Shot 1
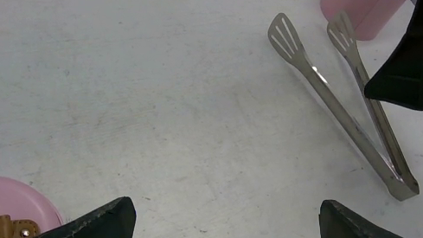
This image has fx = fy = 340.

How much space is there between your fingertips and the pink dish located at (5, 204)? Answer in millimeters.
189
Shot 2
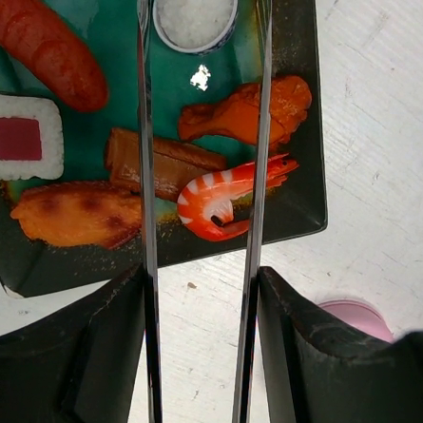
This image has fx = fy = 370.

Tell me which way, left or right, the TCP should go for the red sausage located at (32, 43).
left
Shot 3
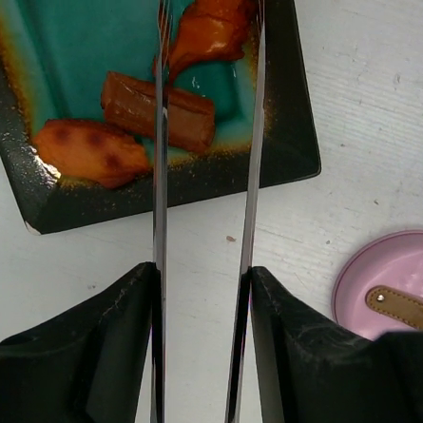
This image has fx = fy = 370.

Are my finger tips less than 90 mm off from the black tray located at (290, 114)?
No
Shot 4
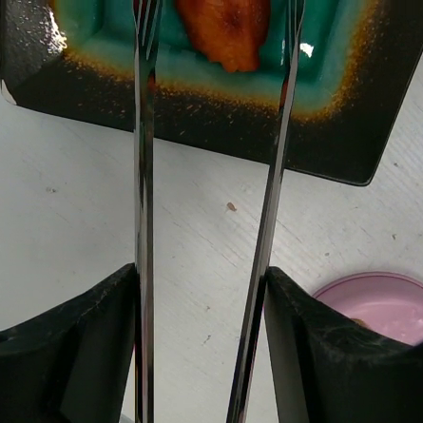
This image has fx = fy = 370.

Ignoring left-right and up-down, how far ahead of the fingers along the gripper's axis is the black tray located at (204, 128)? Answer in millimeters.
89
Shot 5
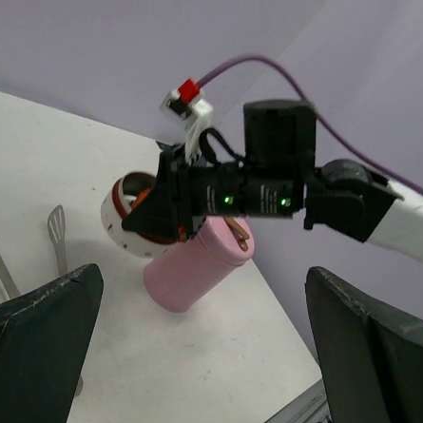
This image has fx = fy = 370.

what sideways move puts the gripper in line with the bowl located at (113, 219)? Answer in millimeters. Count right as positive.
-124
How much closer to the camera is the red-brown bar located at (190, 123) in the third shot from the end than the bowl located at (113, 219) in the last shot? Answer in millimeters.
236
